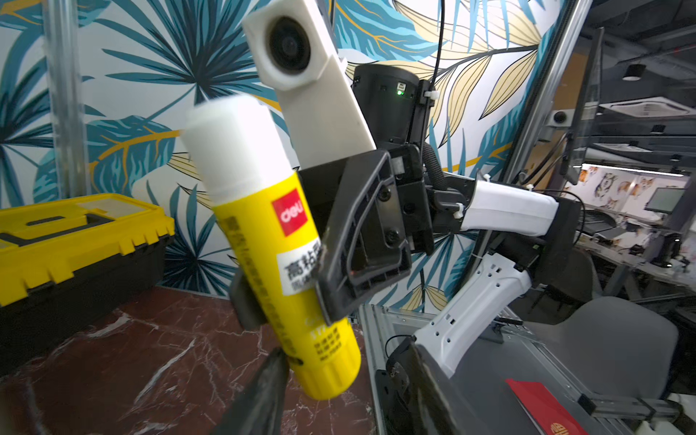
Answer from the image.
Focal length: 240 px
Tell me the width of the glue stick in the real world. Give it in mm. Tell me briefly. Best guess: 23 mm.
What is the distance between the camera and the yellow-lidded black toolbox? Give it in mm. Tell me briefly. Around 394 mm.
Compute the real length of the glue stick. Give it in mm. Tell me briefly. It's 89 mm long.
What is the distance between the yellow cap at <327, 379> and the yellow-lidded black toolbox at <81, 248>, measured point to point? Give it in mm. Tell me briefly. They're about 530 mm apart.
